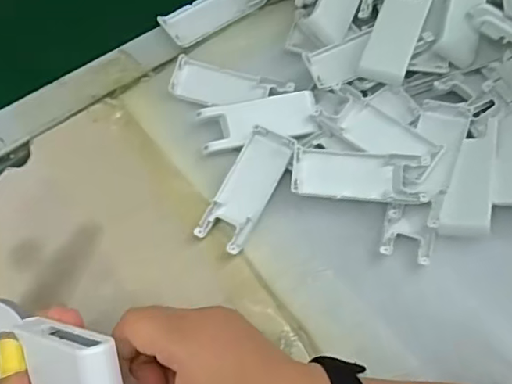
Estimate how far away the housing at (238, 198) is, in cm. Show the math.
Opposite edges: (292, 139), (228, 253)
Physical size ≈ 10.6 cm
Apparent size = sqrt((292 - 228)^2 + (253 - 139)^2) = 131 px
Focal length ≈ 550 px
Distance = focal length * physical size / apparent size = 550 * 10.6 / 131 = 44.5 cm
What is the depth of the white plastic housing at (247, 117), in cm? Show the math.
Opposite edges: (197, 118), (314, 96)
Physical size ≈ 10.2 cm
Apparent size = sqrt((314 - 197)^2 + (118 - 96)^2) = 119 px
Distance = focal length * physical size / apparent size = 550 * 10.2 / 119 = 47.1 cm
